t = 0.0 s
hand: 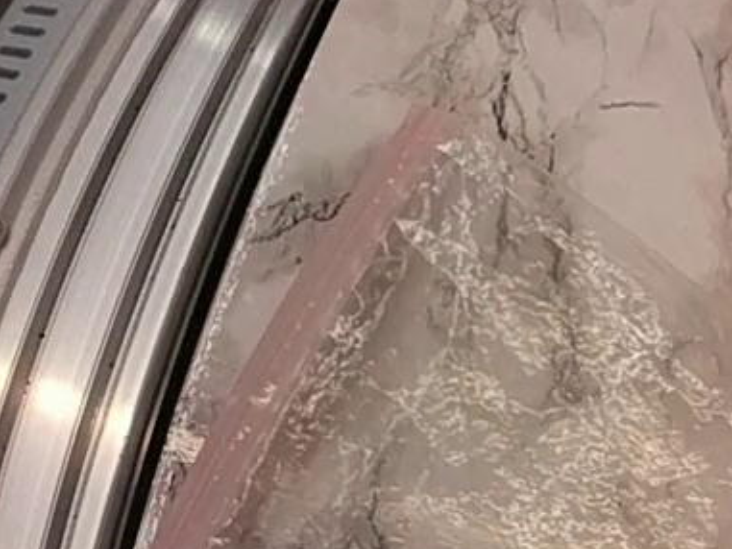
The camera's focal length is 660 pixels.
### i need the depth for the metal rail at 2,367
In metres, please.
0.198 metres

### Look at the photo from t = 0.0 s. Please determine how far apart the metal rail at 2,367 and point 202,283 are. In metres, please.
0.075 metres

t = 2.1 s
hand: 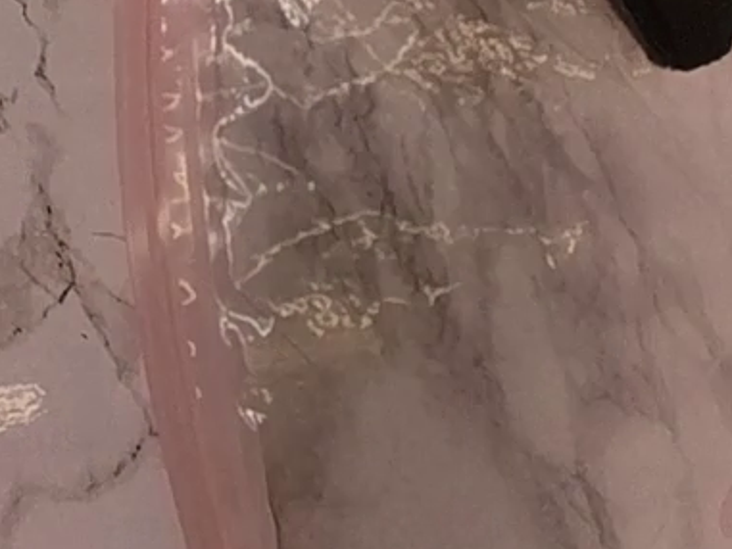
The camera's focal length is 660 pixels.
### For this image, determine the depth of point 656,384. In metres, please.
0.229 metres

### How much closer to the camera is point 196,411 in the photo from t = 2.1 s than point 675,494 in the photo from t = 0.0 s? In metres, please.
0.035 metres

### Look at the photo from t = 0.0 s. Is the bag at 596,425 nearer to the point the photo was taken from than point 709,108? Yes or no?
yes

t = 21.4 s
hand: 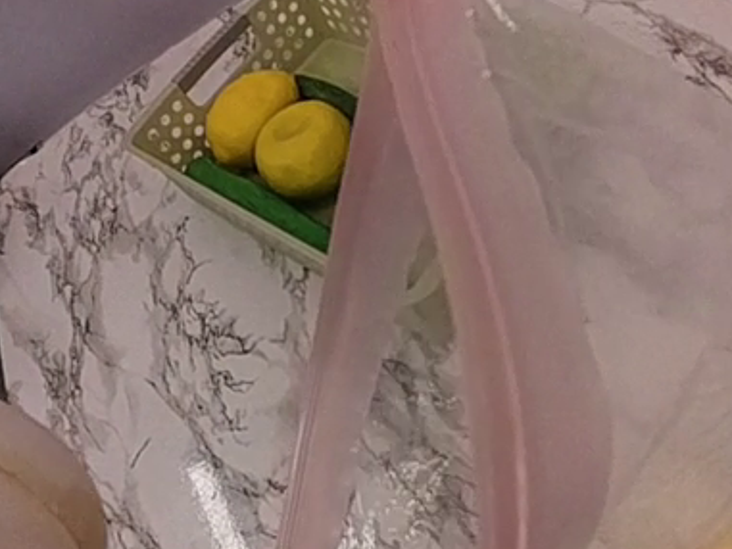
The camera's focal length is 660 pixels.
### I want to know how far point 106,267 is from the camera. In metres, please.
0.547 metres

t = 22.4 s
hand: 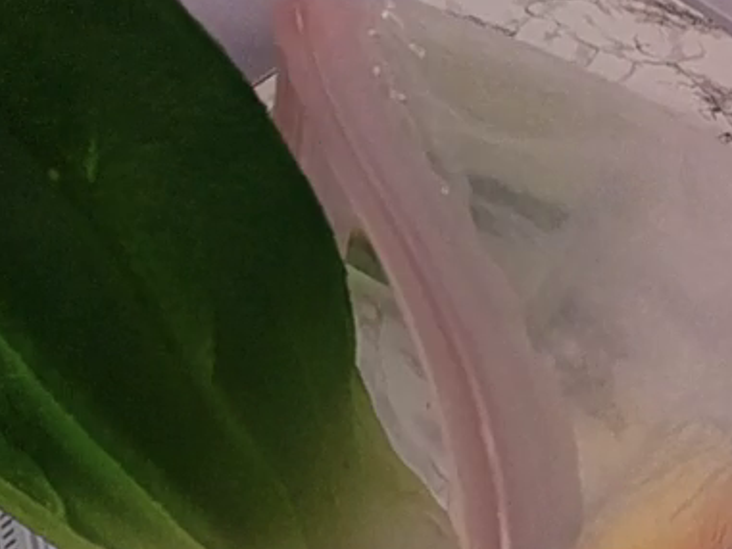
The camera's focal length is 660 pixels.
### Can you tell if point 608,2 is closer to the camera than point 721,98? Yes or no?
no

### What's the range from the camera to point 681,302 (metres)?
0.383 metres

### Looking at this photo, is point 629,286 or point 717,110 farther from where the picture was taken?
point 717,110

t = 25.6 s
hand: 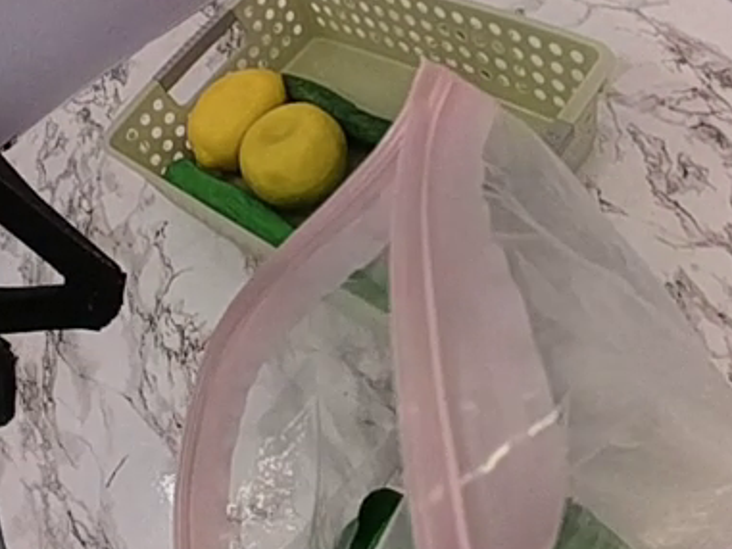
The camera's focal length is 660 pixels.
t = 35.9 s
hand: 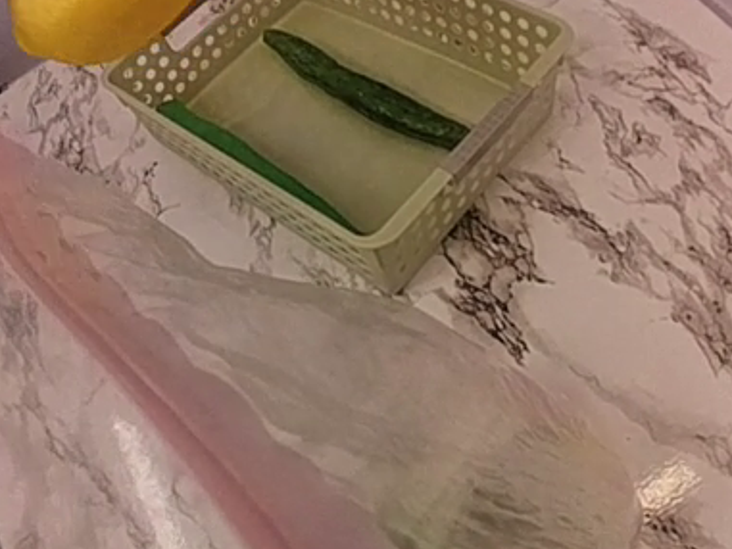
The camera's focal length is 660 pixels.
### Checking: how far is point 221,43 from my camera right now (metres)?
0.544 metres

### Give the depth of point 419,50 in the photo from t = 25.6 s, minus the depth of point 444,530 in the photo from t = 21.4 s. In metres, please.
0.134 metres

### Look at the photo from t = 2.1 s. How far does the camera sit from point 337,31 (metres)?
0.195 metres

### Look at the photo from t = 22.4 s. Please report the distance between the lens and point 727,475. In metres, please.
0.326 metres

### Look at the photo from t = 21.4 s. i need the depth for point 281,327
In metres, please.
0.452 metres

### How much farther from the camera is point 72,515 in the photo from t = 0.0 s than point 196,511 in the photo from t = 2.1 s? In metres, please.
0.030 metres

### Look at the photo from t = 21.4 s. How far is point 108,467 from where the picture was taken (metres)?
0.450 metres

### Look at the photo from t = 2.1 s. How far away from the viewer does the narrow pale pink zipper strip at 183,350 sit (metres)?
0.161 metres

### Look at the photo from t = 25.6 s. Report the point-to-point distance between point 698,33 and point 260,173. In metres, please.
0.345 metres

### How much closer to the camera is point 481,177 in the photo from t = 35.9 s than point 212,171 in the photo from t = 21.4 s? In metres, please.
0.090 metres

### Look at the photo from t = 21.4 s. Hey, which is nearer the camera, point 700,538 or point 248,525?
point 700,538

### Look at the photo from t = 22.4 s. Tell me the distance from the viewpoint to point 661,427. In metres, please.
0.344 metres

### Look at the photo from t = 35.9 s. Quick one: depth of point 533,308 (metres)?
0.402 metres

